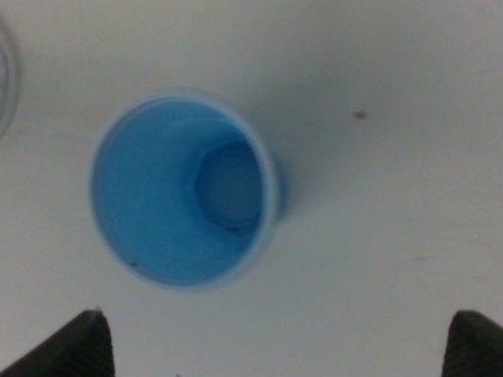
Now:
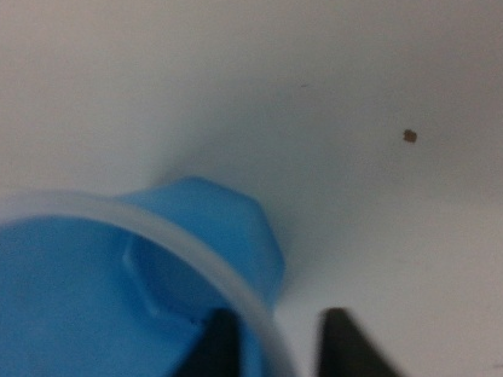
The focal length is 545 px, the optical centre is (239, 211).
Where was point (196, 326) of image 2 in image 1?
[230, 232]
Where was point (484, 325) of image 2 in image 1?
[407, 231]
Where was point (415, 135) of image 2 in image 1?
[362, 116]
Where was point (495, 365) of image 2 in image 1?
[415, 257]
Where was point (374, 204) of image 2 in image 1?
[342, 156]
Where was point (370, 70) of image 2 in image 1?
[340, 79]
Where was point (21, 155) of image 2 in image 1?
hidden
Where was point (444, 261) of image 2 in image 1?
[383, 191]
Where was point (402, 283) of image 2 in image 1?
[358, 205]
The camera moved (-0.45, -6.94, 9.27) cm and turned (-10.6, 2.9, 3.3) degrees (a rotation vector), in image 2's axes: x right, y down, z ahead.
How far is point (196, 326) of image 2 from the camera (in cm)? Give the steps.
In image 1: (230, 232)
Lens distortion: small
Corrected for the turn = (230, 232) rotated by (10.6, -2.9, -3.3) degrees = (200, 132)
Parallax in y = 132 - 326 = -194 px
Pixels from centre = 132 - 211 = -79 px
Depth = (focal length * move down - pixels from centre * move ahead) / parallax = (545 * (-6.94) - (-79) * 9.27) / (-194) = (-3782.3 - (-732.33)) / (-194) = -3049.97 / (-194) = 15.7 cm
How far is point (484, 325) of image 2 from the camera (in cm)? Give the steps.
In image 1: (407, 231)
Lens distortion: small
Corrected for the turn = (407, 231) rotated by (10.6, -2.9, -3.3) degrees = (377, 121)
Parallax in y = 121 - 325 = -204 px
Pixels from centre = 121 - 211 = -90 px
Depth = (focal length * move down - pixels from centre * move ahead) / parallax = (545 * (-6.94) - (-90) * 9.27) / (-204) = (-3782.3 - (-834.3)) / (-204) = -2948 / (-204) = 14.5 cm
